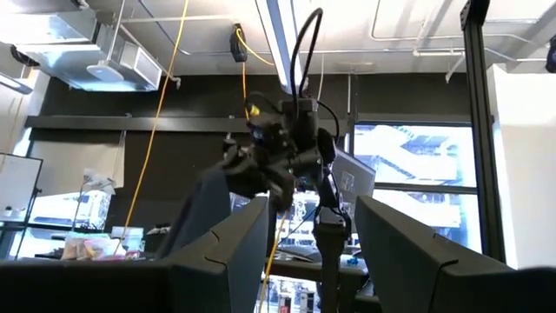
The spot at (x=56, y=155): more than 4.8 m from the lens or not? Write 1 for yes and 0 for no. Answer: 0
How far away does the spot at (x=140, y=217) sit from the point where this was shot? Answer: It's roughly 3.31 m from the lens.
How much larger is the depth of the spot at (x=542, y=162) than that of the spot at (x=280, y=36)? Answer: Around 0.79 m, I think.
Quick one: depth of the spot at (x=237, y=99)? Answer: It's roughly 3.60 m from the lens.
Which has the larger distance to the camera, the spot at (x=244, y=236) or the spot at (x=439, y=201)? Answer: The spot at (x=439, y=201), by depth.
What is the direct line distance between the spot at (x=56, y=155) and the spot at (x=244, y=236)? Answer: That's roughly 4.59 m.
